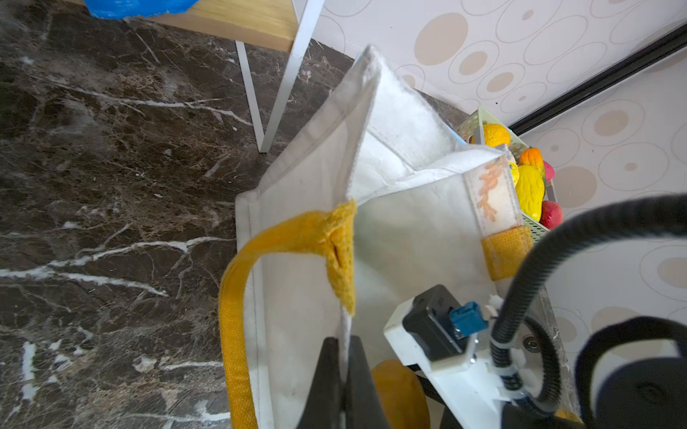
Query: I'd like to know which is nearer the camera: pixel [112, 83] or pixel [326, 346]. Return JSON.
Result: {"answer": "pixel [326, 346]"}
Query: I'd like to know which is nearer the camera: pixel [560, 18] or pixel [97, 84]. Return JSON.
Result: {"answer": "pixel [97, 84]"}
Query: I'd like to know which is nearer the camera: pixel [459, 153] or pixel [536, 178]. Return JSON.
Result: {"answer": "pixel [459, 153]"}
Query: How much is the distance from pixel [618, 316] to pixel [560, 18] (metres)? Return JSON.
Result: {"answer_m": 0.629}
